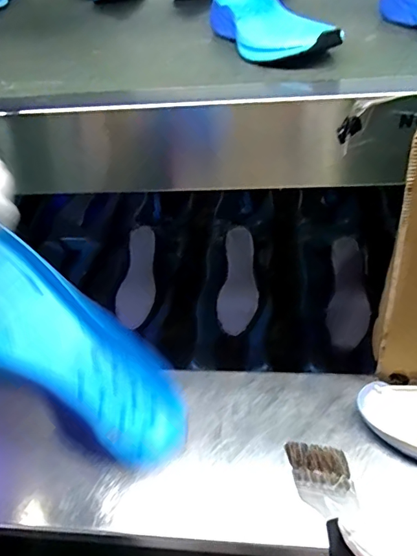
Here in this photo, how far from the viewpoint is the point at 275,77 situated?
1.595 ft

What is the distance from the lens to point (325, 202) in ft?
3.561

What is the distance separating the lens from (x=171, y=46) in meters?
0.614

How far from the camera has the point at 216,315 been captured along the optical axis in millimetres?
860

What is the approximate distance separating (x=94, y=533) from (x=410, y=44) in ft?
2.273

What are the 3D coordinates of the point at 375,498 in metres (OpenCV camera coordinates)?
(0.205, 0.270, 0.575)

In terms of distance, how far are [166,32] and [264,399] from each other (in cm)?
54.8

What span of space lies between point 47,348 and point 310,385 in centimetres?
48.9

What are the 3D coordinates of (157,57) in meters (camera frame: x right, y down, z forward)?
(-0.066, -0.284, 0.599)

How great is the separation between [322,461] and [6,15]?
3.029 feet

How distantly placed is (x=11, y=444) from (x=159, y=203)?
59.9 cm

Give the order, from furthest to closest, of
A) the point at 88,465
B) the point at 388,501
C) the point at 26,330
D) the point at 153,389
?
the point at 88,465
the point at 388,501
the point at 153,389
the point at 26,330

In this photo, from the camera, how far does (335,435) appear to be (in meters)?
0.635

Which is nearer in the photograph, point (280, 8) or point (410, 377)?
point (280, 8)

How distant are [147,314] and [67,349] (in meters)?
0.591

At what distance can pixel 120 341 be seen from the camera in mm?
340

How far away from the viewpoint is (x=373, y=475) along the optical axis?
23.34 inches

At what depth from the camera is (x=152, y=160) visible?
0.850 m

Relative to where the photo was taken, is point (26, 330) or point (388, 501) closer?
point (26, 330)

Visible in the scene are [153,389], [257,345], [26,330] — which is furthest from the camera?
[257,345]

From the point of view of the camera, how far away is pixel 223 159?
89.1 cm

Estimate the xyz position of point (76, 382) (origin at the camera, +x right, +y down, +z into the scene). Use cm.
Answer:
(-8.5, 6.7, 30.4)

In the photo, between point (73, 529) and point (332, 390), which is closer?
point (73, 529)
